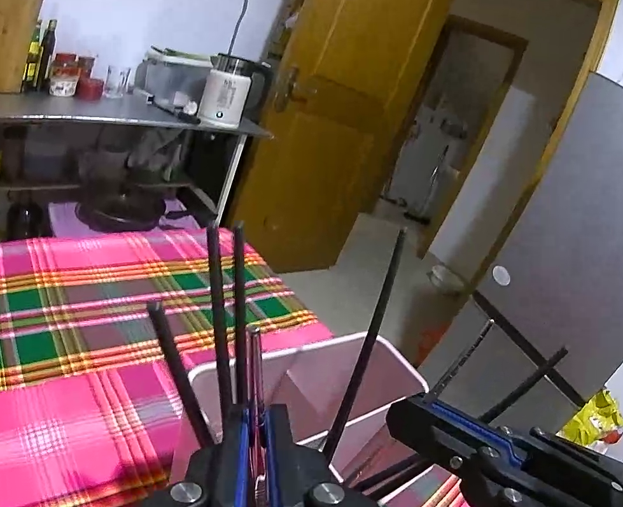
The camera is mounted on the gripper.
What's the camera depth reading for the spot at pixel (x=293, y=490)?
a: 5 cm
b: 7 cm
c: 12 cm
b

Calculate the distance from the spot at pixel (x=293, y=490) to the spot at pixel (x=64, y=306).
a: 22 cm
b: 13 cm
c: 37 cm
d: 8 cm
c

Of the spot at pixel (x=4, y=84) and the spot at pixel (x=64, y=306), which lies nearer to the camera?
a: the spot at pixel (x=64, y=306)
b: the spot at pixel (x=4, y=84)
a

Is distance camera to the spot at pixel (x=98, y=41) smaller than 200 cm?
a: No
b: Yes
b

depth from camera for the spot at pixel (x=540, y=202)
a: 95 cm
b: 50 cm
a

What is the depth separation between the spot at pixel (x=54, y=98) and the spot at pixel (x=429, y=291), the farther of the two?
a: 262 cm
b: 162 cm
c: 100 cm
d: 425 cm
b

